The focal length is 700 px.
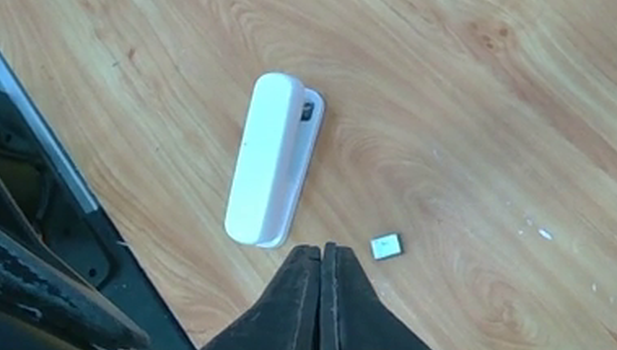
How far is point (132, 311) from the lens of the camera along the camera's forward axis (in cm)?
48.0

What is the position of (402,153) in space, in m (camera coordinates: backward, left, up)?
(-0.433, -0.059, 0.013)

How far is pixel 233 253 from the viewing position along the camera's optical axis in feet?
1.52

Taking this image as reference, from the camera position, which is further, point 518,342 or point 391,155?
point 391,155

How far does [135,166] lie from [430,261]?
0.742 ft

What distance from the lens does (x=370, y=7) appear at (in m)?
0.46

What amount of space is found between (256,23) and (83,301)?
1.338 ft

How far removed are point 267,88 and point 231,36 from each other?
97 millimetres

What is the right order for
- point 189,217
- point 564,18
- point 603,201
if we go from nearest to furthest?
point 603,201, point 564,18, point 189,217

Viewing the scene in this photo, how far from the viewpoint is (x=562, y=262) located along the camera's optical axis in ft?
1.26

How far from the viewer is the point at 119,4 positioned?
547mm

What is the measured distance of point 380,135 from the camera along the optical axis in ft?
1.45

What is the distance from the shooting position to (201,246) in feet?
1.55

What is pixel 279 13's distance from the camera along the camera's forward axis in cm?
48.9

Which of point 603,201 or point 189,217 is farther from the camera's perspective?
point 189,217

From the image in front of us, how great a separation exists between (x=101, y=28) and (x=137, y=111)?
8.2 centimetres

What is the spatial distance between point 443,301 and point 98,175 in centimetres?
27.1

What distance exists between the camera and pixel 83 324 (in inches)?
4.21

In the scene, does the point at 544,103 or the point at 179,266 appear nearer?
the point at 544,103

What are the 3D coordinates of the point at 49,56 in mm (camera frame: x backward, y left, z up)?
(-563, 208, 96)

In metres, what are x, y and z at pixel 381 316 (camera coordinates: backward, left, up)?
(-0.099, -0.010, -0.020)

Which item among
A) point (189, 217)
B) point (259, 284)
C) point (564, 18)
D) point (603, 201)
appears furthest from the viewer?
point (189, 217)

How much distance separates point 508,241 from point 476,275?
27mm
